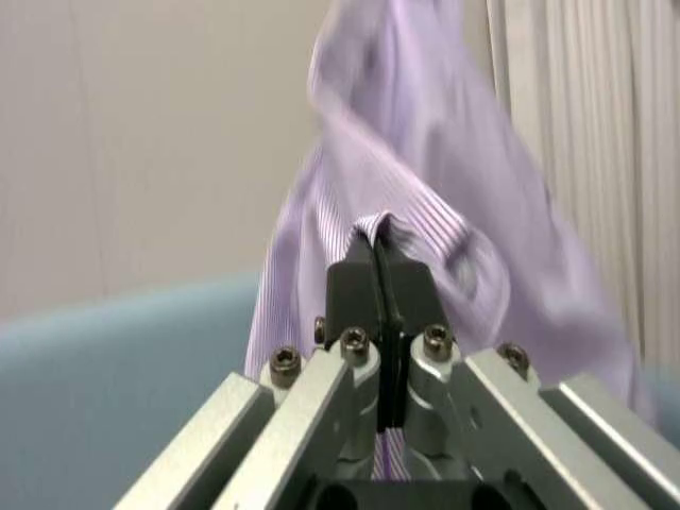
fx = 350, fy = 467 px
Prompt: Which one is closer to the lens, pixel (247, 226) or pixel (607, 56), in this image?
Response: Pixel (247, 226).

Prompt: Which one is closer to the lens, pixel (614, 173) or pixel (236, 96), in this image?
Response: Pixel (236, 96).

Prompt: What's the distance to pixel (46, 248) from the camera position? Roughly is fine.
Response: 53 cm.

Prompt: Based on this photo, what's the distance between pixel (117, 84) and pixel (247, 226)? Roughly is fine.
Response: 28 cm.

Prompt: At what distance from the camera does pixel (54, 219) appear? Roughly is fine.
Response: 53 cm.

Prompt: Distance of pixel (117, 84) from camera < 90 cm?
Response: Yep.

